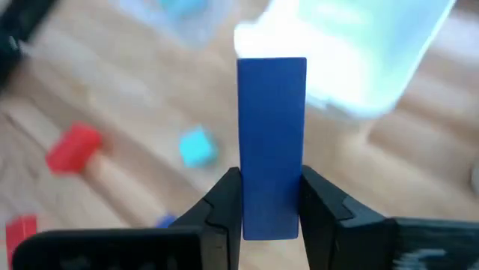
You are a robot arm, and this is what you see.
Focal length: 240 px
**Check whether the purple bar block measures more than 5 centimetres from side to side. (yes/no)**
No.

**What size is the purple bar block along its longest edge (centimetres)?**
7.3 centimetres.

**What's the range from the camera to the purple bar block (centimetres)?**
9.1 centimetres.

